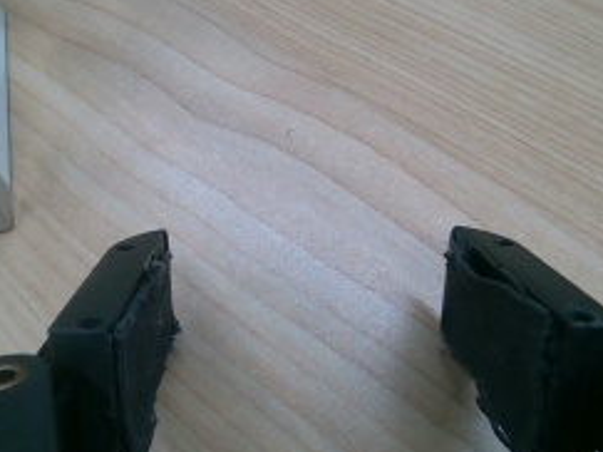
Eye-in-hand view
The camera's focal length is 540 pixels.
[request] Can you estimate how far pixel (x=378, y=326) is from pixel (x=241, y=142) (millimeters)?
[reply] 56 mm
[request] I'm checking: pixel (x=457, y=284) further than 200 mm from the camera? Answer yes or no.
[reply] no
[request] is pixel (x=378, y=326) nearer to camera compared to pixel (x=323, y=120)
Answer yes or no.
[reply] yes
